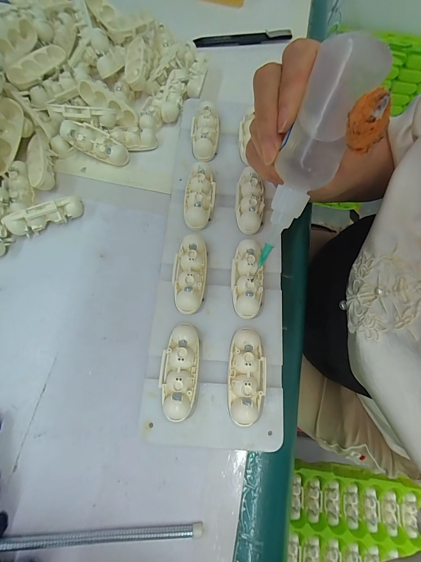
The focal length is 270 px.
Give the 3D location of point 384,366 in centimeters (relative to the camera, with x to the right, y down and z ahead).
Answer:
(14.5, 7.2, 22.1)

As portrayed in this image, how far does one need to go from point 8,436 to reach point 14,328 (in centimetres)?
7.8

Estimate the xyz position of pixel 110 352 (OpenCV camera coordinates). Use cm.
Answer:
(-7.9, 5.7, 21.5)

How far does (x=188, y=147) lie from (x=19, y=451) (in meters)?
0.285

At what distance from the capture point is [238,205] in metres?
0.237

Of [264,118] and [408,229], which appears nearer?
[264,118]

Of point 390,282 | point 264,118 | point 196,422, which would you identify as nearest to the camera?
point 264,118

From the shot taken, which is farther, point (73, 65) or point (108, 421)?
point (73, 65)

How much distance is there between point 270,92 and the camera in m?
0.155

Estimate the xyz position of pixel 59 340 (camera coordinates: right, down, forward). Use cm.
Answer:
(-12.1, 4.8, 21.8)

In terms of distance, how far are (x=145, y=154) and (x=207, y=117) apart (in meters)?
0.073

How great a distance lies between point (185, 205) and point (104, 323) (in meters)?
0.121

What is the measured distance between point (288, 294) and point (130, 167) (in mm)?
199

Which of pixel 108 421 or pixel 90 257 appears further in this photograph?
pixel 90 257

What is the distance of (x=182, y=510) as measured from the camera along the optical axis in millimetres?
182

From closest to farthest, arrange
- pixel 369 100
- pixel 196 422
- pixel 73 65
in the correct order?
pixel 369 100, pixel 196 422, pixel 73 65

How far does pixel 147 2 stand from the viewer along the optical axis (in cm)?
39.5

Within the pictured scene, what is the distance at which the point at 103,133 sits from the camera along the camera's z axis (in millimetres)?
259

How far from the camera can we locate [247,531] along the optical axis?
0.589ft

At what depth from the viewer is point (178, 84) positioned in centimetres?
28.8

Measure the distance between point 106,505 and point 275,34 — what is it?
1.683 feet

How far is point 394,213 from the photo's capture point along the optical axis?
0.787ft

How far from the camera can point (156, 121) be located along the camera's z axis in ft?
0.953
